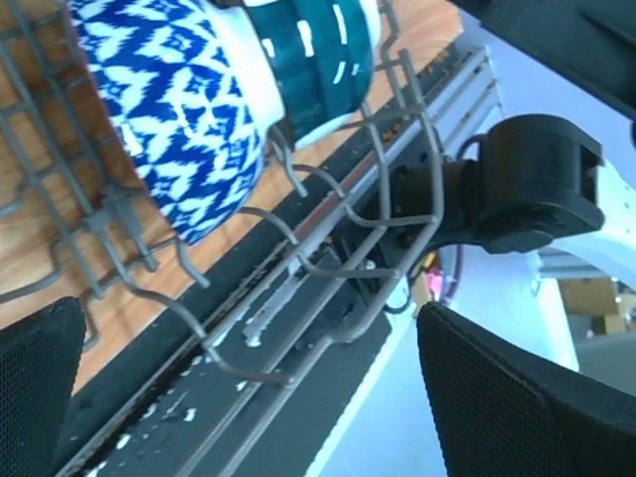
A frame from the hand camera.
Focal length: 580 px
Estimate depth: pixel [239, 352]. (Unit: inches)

13.4

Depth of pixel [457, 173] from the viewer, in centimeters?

44.3

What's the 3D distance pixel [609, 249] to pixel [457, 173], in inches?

4.8

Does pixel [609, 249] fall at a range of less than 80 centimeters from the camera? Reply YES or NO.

YES

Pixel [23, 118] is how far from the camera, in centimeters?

23.8

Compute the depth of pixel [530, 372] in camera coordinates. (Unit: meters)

0.100

